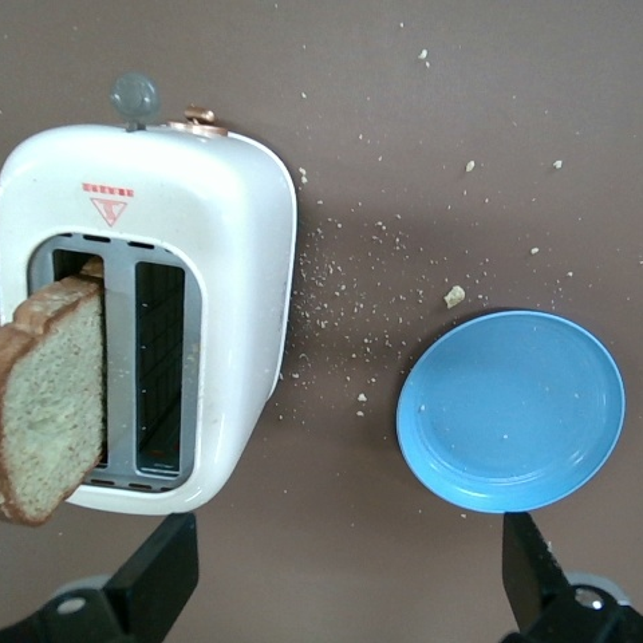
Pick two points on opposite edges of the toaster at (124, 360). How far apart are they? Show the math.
True size ≈ 21.9 cm
Endpoints: (109, 510), (150, 126)
Size in the image = √((150 - 109)² + (510 - 126)²) = 386 px
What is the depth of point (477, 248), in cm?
42.1
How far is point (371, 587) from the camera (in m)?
0.54
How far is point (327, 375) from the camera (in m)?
0.46
